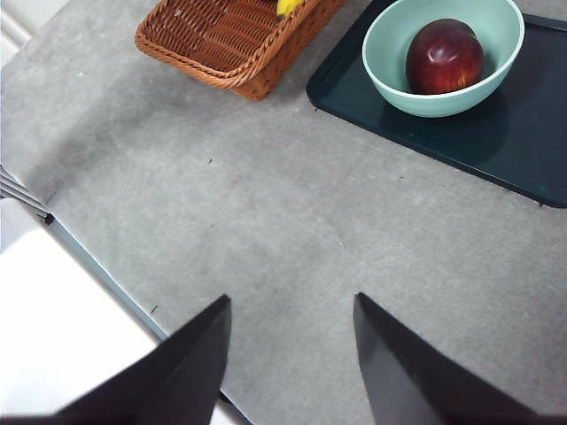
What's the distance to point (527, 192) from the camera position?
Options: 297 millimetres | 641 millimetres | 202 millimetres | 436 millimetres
297 millimetres
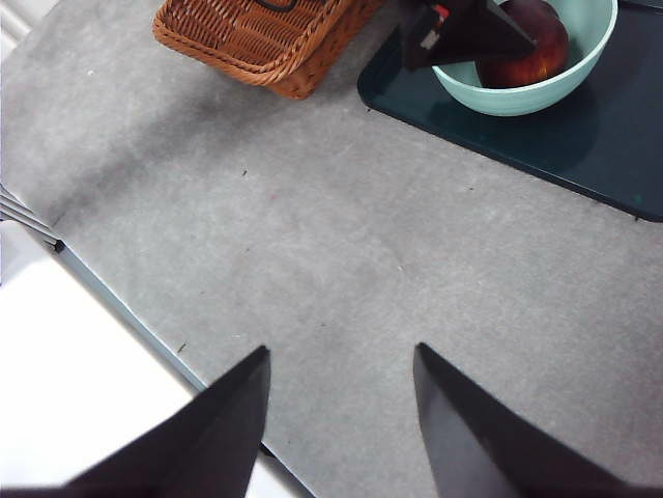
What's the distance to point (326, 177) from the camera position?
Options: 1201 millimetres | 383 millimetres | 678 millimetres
383 millimetres
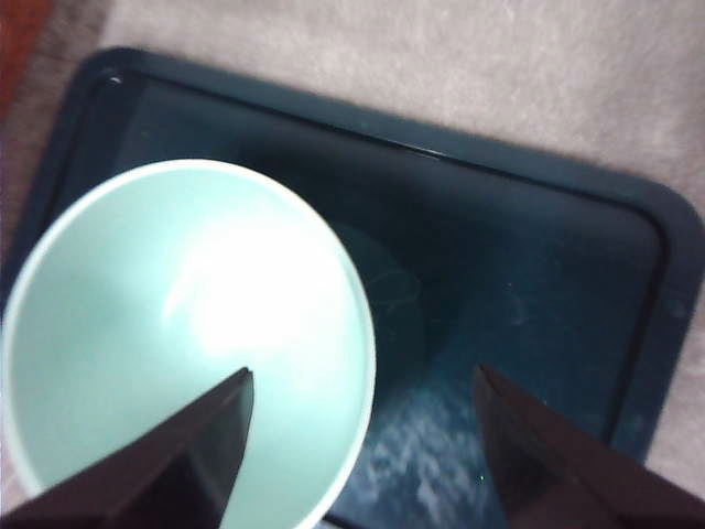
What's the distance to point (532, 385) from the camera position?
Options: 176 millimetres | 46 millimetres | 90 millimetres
176 millimetres
